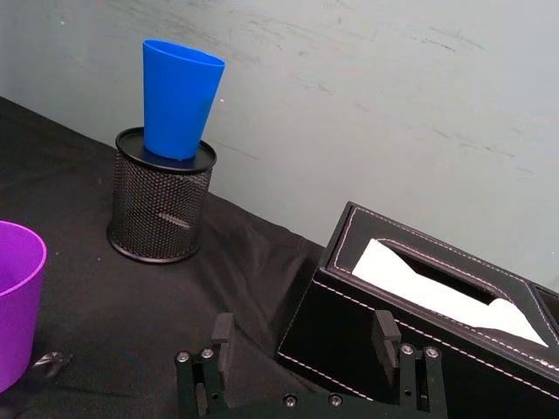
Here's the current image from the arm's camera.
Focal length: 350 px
the blue cup at <181, 74> width estimate (inches): 2.0
